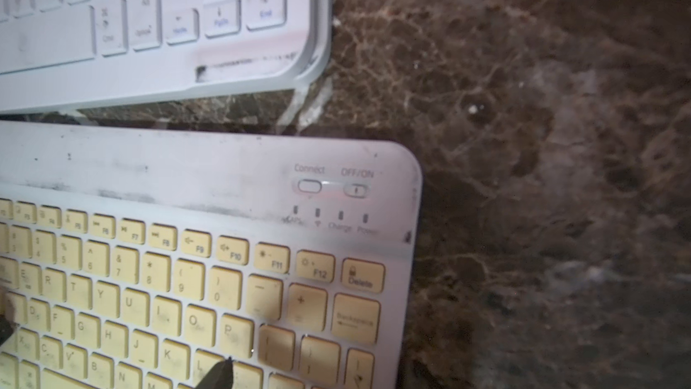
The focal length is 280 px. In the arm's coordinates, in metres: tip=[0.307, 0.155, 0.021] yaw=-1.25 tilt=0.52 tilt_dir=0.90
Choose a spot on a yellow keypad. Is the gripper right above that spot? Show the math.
Yellow keypad: at (233, 248)
Spot straight below the gripper: (316, 374)
Error right in the picture ≈ -0.030 m
Error up in the picture ≈ 0.039 m
Picture right, in the arm's axes = (cos(yaw), sin(yaw)) = (cos(-1.25), sin(-1.25)) = (0.315, -0.949)
Picture up, in the arm's axes = (-sin(yaw), cos(yaw)) = (0.949, 0.315)
Move = error right × picture right + error up × picture up = -0.030 × (0.315, -0.949) + 0.039 × (0.949, 0.315) = (0.028, 0.041) m
New position = tip + move = (0.307, 0.155) + (0.028, 0.041) = (0.335, 0.196) m
Distance to move = √(0.028² + 0.041²) = 0.050 m
Lined up (within 0.02 m)? 0.050 ≥ 0.02, so no
